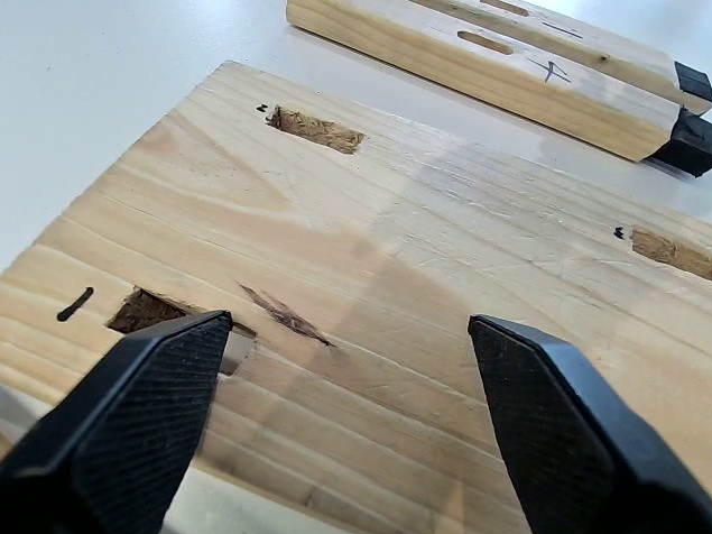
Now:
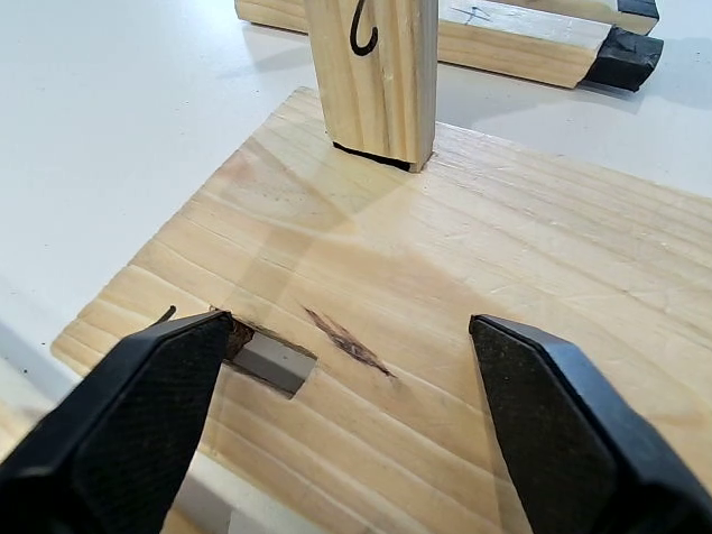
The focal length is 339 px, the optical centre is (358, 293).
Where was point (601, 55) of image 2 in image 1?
[674, 137]
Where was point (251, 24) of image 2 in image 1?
[300, 30]
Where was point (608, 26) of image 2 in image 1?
[676, 106]
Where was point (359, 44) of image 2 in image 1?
moved
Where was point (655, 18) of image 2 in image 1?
out of view
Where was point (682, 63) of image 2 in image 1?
out of view
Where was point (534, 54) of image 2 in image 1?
[609, 124]
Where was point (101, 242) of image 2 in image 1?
hidden
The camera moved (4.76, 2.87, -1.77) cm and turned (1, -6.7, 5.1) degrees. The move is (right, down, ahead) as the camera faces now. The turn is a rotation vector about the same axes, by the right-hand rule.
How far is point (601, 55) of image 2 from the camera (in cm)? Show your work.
Match in image 1: (674, 137)
Lens distortion: small
Without the rotation = (674, 137) rotated by (-1, 6.7, -5.1) degrees = (736, 92)
Shift in x = 736 - 601 = 135 px
Pixels from centre = 736 - 358 = 378 px
Depth = (focal length × move right - pixels from centre × move ahead) / shift = (339 × 4.76 - 378 × (-1.77)) / 135 = (1613.64 - (-669.06)) / 135 = 2282.7 / 135 = 16.9 cm
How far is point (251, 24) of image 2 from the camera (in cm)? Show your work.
Match in image 1: (300, 30)
Lens distortion: small
Without the rotation = (300, 30) rotated by (-1, 6.7, -5.1) degrees = (319, 48)
Shift in x = 319 - 251 = 68 px
Pixels from centre = 319 - 358 = -39 px
Depth = (focal length × move right - pixels from centre × move ahead) / shift = (339 × 4.76 - (-39) × (-1.77)) / 68 = (1613.64 - 69.03) / 68 = 1544.61 / 68 = 22.7 cm
